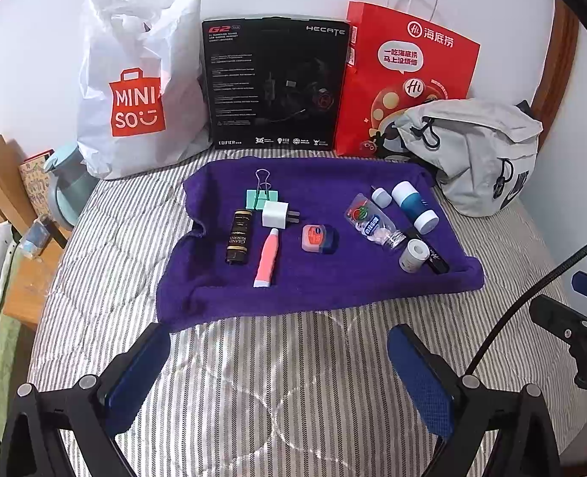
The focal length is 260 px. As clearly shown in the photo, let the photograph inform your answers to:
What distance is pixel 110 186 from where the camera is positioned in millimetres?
379

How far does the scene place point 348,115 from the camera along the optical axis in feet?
1.268

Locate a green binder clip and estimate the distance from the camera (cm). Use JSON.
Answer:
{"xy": [260, 198], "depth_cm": 33.9}

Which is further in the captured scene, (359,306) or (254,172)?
(254,172)

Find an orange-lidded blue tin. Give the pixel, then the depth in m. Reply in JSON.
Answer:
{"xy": [318, 238], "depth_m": 0.298}

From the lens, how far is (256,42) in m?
0.294

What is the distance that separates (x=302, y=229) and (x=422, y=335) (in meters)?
0.187

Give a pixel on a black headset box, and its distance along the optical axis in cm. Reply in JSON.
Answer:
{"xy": [275, 86], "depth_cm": 35.4}

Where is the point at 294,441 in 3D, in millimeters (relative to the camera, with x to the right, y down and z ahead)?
(3, 180, 183)

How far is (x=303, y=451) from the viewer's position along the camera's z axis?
177mm

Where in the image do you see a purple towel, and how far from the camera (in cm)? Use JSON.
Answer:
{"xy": [326, 287], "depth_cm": 24.7}

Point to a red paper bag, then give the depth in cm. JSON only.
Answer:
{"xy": [403, 82], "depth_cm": 32.7}

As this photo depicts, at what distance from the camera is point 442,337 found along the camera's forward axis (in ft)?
0.830

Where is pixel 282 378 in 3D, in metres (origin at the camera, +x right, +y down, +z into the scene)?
(-0.009, 0.132, 0.222)

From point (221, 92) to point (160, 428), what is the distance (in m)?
0.445

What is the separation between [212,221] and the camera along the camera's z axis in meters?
0.319

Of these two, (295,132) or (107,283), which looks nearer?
(107,283)

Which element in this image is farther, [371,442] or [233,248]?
[233,248]

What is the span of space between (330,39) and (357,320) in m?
0.374

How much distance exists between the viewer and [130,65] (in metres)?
0.243

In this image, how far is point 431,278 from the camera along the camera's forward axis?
0.258 metres

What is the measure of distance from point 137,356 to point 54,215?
48.2 centimetres

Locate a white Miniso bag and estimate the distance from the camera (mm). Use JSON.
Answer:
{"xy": [134, 95], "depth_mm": 268}
